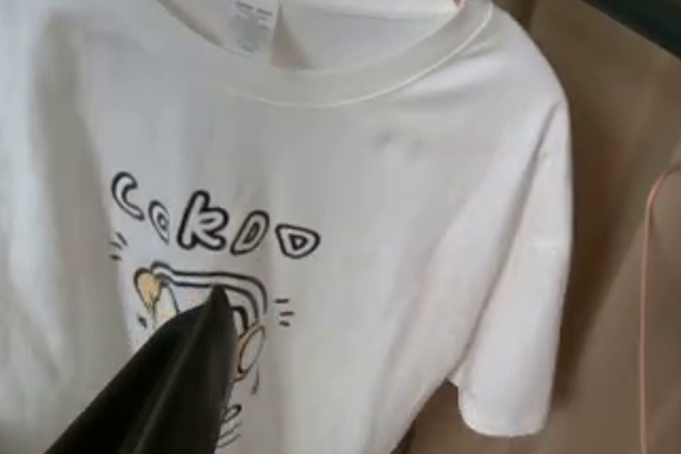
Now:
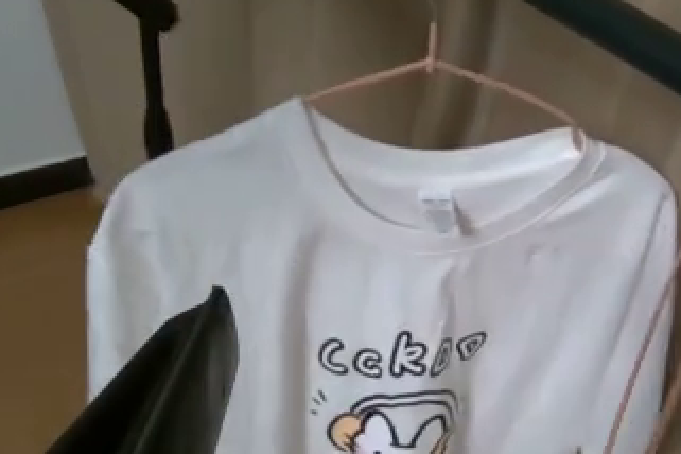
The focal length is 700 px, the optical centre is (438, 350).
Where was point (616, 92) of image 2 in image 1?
[649, 85]
